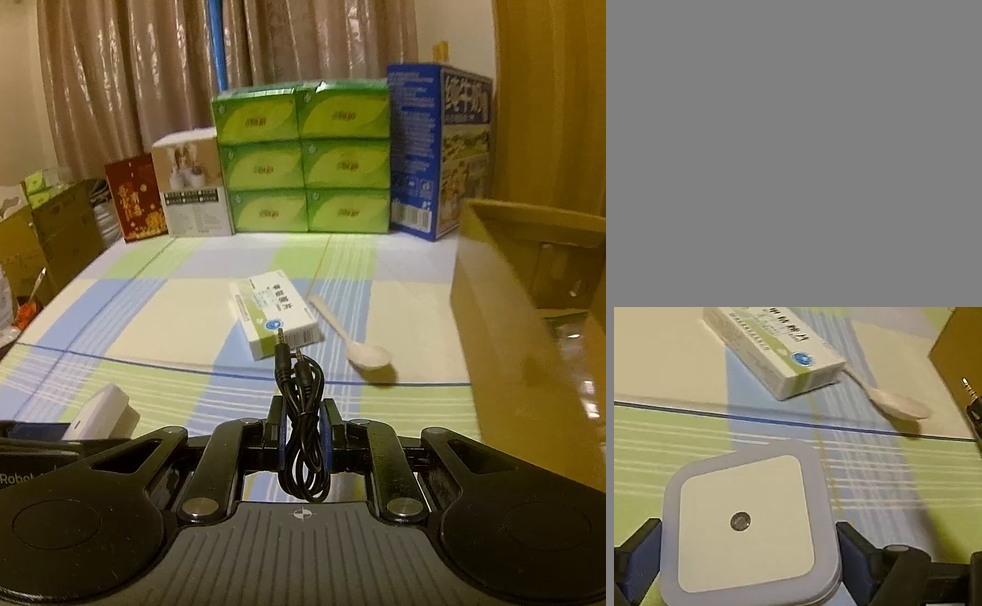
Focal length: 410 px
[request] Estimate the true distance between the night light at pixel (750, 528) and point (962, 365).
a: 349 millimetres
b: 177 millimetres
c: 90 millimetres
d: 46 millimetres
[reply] a: 349 millimetres
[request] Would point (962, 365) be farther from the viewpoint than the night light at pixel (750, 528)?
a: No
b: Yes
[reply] b: Yes
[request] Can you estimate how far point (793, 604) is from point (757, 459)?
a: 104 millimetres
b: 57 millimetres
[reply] b: 57 millimetres
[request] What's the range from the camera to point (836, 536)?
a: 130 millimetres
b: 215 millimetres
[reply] a: 130 millimetres
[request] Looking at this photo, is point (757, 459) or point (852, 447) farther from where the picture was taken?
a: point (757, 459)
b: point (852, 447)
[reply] b: point (852, 447)
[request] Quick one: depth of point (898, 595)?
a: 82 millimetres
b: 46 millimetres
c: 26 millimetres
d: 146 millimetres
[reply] a: 82 millimetres
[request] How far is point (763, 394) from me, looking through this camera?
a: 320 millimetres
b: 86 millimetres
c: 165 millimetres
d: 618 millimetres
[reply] a: 320 millimetres
